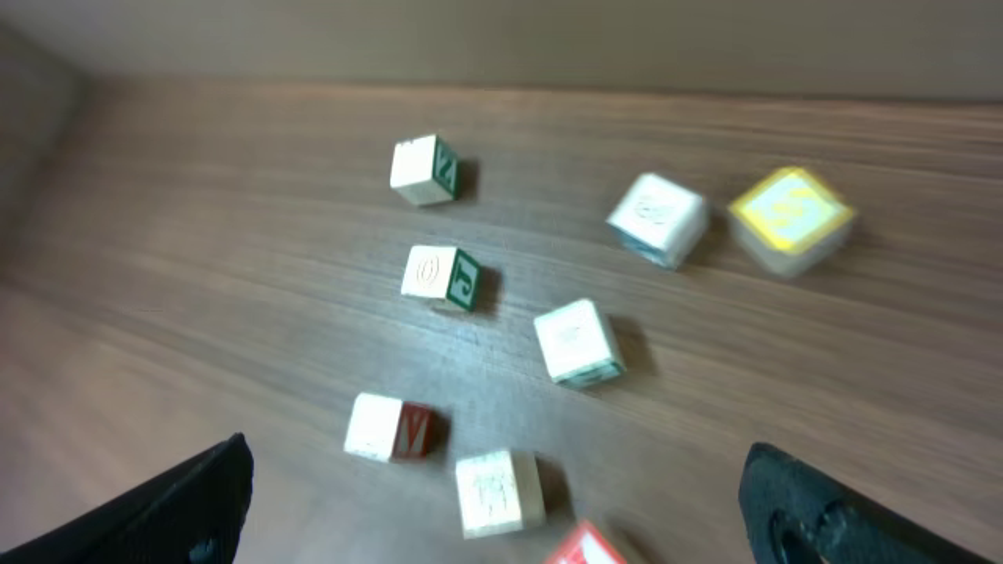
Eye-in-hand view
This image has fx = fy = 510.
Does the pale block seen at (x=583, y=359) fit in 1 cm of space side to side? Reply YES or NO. NO.
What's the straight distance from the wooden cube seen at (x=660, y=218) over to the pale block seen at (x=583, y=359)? Approximately 7.4 cm.
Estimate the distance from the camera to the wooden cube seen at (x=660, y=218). Approximately 23.4 cm.
